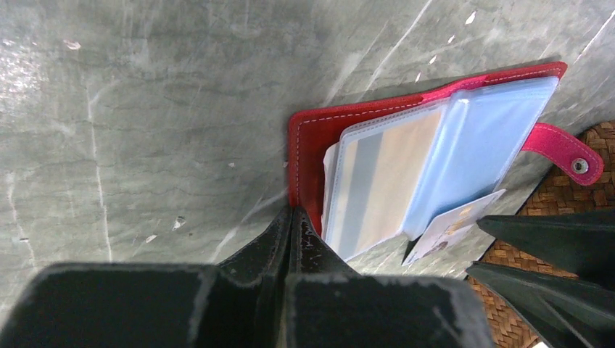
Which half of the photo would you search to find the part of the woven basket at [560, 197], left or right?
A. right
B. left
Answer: A
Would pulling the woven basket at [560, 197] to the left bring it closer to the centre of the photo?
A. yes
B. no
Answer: A
